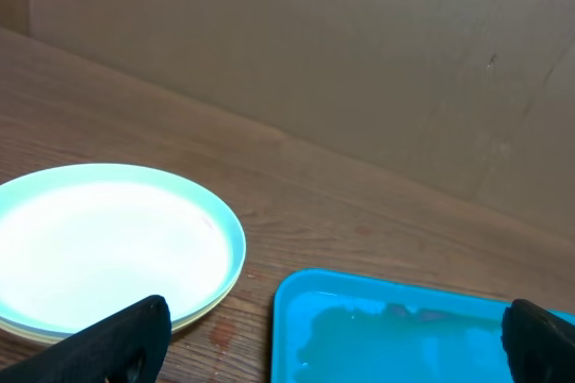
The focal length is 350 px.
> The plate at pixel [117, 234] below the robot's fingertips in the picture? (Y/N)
N
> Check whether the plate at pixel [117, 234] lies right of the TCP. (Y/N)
N
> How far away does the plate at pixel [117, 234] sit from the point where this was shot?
0.29 metres
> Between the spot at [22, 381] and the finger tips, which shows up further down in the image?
the spot at [22, 381]
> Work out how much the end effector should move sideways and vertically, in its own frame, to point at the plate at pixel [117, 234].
left: 0.19 metres, down: 0.09 metres
